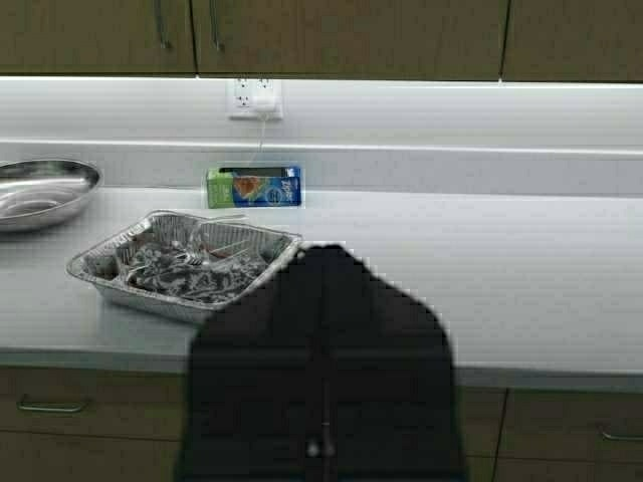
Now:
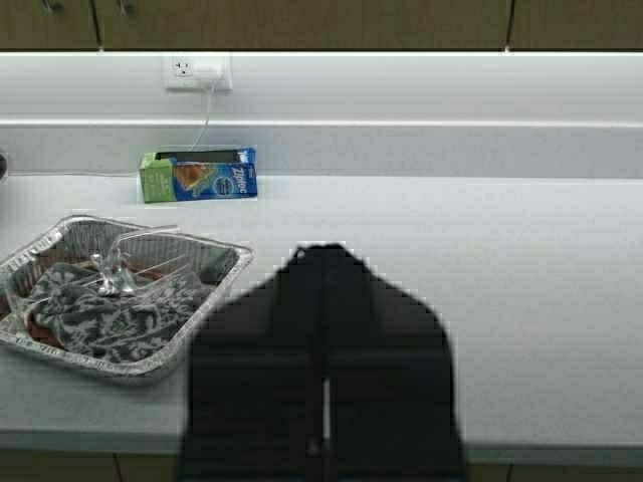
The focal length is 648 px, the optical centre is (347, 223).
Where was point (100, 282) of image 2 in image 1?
[184, 256]
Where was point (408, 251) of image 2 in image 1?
[425, 244]
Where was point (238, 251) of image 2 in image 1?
[291, 237]
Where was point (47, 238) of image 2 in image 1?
[140, 225]
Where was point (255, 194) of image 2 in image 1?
[299, 202]
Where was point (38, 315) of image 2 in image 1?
[138, 278]
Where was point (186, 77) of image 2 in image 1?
[246, 108]
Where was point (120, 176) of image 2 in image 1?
[188, 188]
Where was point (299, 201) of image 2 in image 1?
[336, 209]
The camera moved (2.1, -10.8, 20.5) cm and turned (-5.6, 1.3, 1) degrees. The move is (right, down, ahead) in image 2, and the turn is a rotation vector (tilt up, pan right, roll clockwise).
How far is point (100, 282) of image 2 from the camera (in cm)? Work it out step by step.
Same point in image 1: (184, 256)
Lens distortion: small
With the camera's turn undone = (184, 256) rotated by (5.6, -1.3, -1) degrees = (168, 196)
Disparity in y = 196 − 282 = -86 px
Pixels from centre = 196 − 223 = -27 px
Depth = (focal length × move down − pixels from centre × move ahead) ÷ disparity = (648 × (-10.8) − (-27) × 20.5) ÷ (-86) = (-6998.4 − (-553.5)) ÷ (-86) = -6444.9 ÷ (-86) = 74.9 cm
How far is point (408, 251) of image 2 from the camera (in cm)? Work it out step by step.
Same point in image 1: (425, 244)
Lens distortion: small
With the camera's turn undone = (425, 244) rotated by (5.6, -1.3, -1) degrees = (410, 179)
Disparity in y = 179 − 251 = -72 px
Pixels from centre = 179 − 223 = -44 px
Depth = (focal length × move down − pixels from centre × move ahead) ÷ disparity = (648 × (-10.8) − (-44) × 20.5) ÷ (-72) = (-6998.4 − (-902)) ÷ (-72) = -6096.4 ÷ (-72) = 84.7 cm
